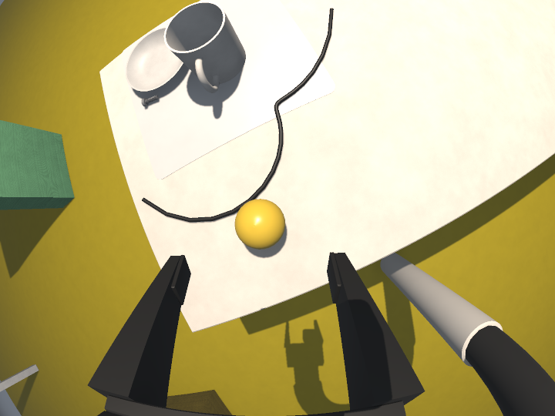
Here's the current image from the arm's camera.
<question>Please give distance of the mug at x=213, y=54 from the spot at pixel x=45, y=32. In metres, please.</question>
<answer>Somewhere around 2.427 metres.</answer>
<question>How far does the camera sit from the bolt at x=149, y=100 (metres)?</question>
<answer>Estimated at 0.401 metres.</answer>
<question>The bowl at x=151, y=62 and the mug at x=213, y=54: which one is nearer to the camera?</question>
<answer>It looks like the mug is nearer.</answer>
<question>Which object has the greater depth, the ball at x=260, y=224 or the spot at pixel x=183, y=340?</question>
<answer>The spot at pixel x=183, y=340 is the more distant one.</answer>
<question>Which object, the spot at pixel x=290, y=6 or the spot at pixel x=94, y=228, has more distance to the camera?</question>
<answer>The spot at pixel x=94, y=228 lies farther out.</answer>
